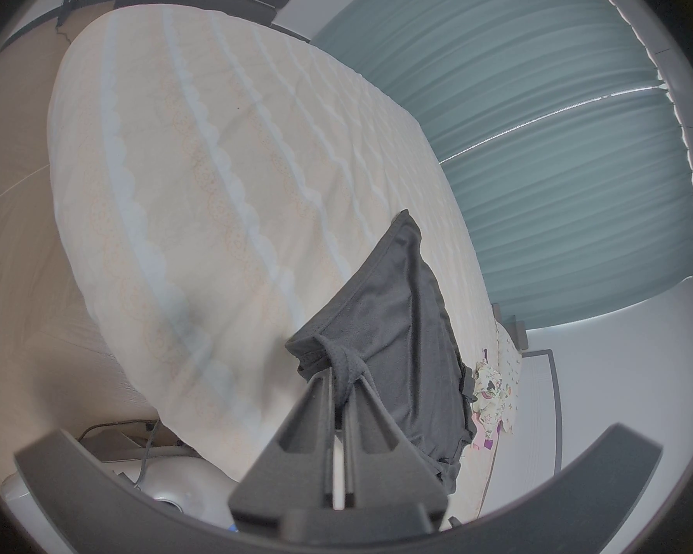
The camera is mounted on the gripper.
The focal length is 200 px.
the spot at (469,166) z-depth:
123 centimeters.
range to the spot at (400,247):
31 centimeters.
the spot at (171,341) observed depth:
9 centimeters.
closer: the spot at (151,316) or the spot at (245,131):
The spot at (151,316).
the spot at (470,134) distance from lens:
111 centimeters.
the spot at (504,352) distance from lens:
111 centimeters.
